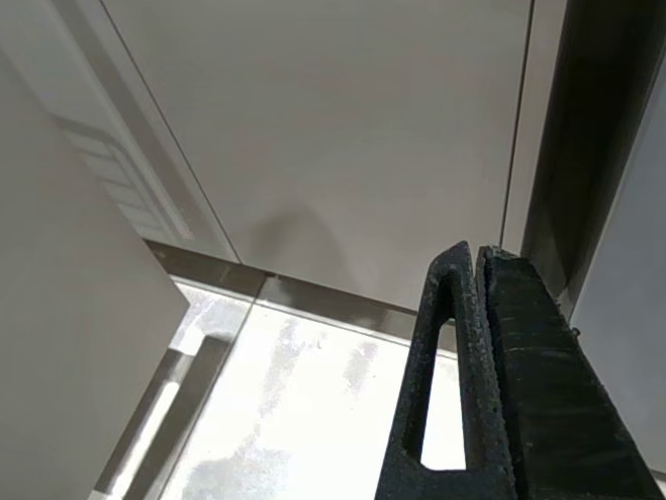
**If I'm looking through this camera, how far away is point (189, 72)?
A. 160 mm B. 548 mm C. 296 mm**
B. 548 mm

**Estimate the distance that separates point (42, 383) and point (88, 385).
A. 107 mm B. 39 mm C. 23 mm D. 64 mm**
D. 64 mm

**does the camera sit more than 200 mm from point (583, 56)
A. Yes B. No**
A. Yes

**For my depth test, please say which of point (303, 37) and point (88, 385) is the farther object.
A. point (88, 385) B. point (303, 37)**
A. point (88, 385)

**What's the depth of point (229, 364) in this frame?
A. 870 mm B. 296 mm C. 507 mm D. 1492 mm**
A. 870 mm

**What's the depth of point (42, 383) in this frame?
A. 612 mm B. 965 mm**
A. 612 mm

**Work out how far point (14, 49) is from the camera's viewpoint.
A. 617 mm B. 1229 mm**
A. 617 mm

